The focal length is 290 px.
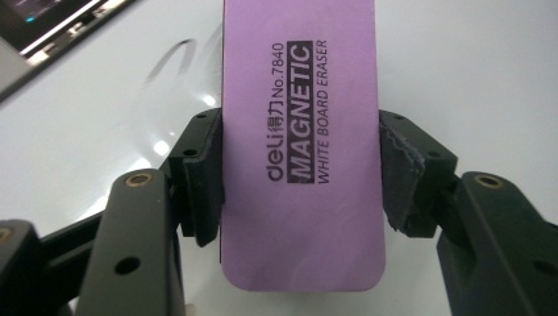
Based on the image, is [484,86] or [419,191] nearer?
[419,191]

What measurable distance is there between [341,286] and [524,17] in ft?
1.417

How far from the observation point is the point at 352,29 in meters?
0.110

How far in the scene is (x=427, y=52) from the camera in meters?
0.380

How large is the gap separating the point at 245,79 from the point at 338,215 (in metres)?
0.061

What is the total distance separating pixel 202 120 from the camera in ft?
0.338

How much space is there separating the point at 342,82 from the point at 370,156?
2.9cm

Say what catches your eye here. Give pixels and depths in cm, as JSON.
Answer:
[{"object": "glossy white rounded-corner whiteboard", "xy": [475, 73], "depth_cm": 32.8}, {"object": "eraser", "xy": [303, 146], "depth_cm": 10.5}]

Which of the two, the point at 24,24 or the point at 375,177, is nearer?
the point at 375,177

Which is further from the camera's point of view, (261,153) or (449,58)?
(449,58)

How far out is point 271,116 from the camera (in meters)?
0.107

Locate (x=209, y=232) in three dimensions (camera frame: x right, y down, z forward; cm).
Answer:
(-2.1, 2.3, 8.7)

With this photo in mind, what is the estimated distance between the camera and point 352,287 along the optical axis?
0.099 m

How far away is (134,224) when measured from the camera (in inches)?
2.44

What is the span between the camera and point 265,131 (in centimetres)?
10.6

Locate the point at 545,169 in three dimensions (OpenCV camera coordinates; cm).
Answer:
(22.7, 0.9, 24.2)

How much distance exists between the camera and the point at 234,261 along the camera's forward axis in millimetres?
101

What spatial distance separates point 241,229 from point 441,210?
0.064 metres
